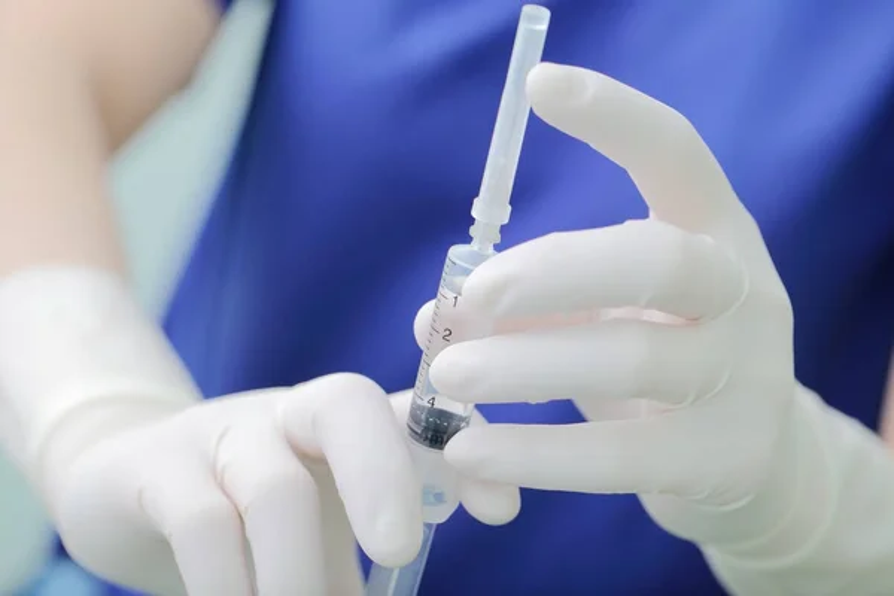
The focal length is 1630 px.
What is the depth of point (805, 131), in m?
0.501
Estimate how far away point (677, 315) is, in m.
0.398
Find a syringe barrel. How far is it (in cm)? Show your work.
Pixel: (434, 403)
Endpoints: (428, 519), (458, 245)
Size in pixels = √((458 - 428)² + (519 - 245)²) = 276 px
True size ≈ 6.9 cm
Distance = focal length × true size / size in pixels = 1630 × 6.9 / 276 = 40.8 cm
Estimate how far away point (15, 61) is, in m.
0.527
